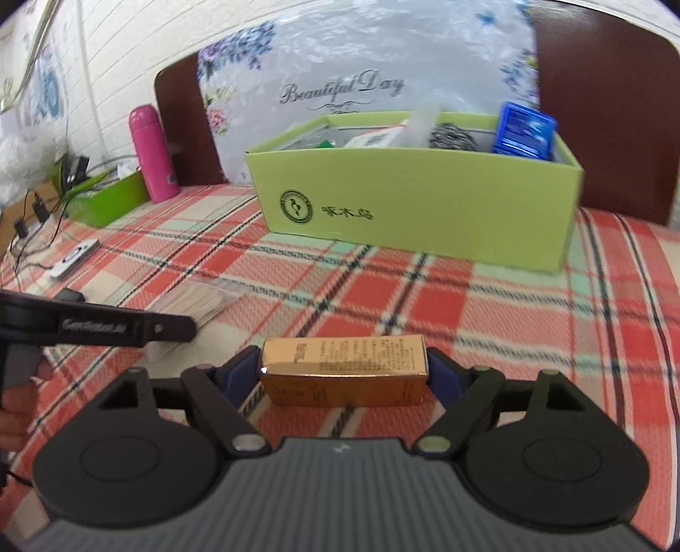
Question: Identify the one closer to the camera: the spot at (349, 53) or the spot at (605, 354).
Answer: The spot at (605, 354)

Question: The spot at (256, 91) or the gold carton seen at (344, 370): which one is farther away from the camera?
Answer: The spot at (256, 91)

Question: Who's closer to the camera, the spot at (269, 72) or the spot at (286, 348)?
Answer: The spot at (286, 348)

Question: Which is closest to the camera between the spot at (554, 437) and the spot at (186, 42)?
Answer: The spot at (554, 437)

Question: How far is the gold carton seen at (344, 370) from the spot at (256, 91)?
Answer: About 418 mm

Question: Judging from the image, how far is the spot at (269, 72) from the spot at (605, 354)?
Answer: About 473 mm

